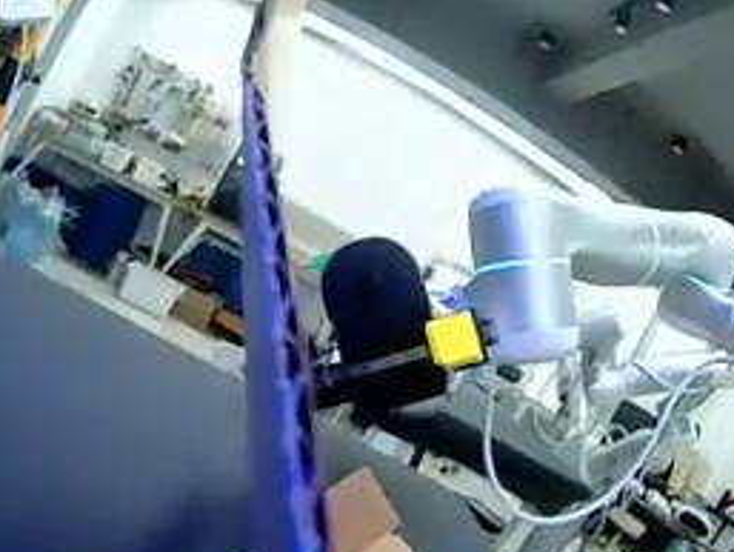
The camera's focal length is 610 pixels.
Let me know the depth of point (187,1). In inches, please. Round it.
187 in.
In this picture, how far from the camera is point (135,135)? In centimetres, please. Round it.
463 cm.
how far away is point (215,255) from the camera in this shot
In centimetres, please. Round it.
440 cm.
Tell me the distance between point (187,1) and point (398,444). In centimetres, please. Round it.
463 cm.
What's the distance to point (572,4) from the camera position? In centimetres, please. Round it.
388 cm.
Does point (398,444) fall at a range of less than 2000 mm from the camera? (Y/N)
Y.
